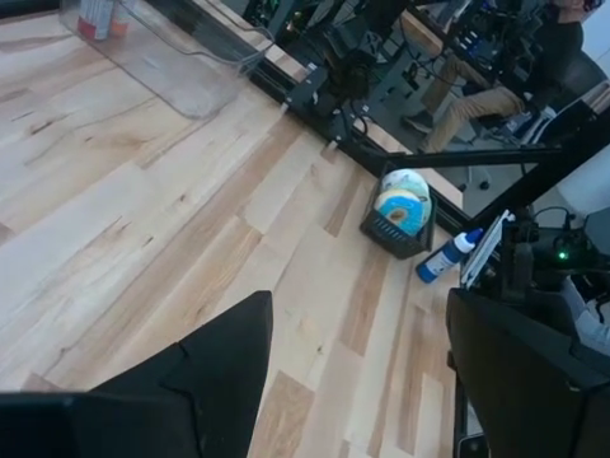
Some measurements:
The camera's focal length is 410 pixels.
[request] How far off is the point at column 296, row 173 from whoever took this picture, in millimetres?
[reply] Maybe 640 millimetres.
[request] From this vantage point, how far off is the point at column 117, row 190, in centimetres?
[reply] 45.0 centimetres.
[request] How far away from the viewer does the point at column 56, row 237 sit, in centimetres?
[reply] Roughly 38.5 centimetres.
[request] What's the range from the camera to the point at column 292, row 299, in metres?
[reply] I'd say 0.483 metres.
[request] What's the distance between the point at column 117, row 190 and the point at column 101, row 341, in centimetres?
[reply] The distance is about 17.1 centimetres.
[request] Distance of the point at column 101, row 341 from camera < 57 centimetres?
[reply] yes
